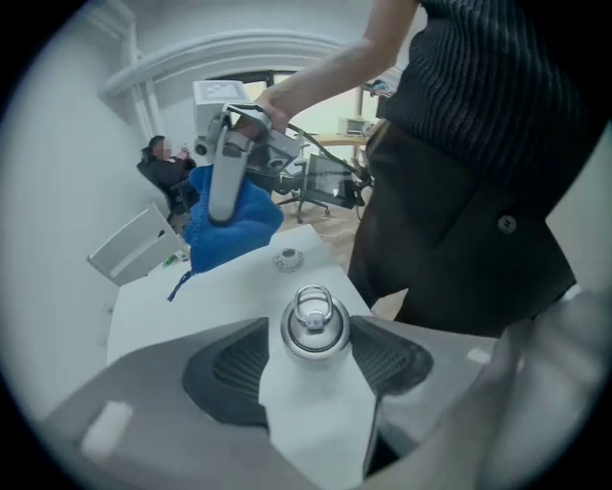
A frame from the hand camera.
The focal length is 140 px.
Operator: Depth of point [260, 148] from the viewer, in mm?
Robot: 160mm
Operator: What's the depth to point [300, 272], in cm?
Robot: 28.5cm
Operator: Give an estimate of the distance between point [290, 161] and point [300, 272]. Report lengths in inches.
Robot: 7.8in
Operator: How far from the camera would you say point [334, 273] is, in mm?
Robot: 286mm
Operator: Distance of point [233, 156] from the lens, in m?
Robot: 0.121m
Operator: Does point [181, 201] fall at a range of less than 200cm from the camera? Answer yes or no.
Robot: yes
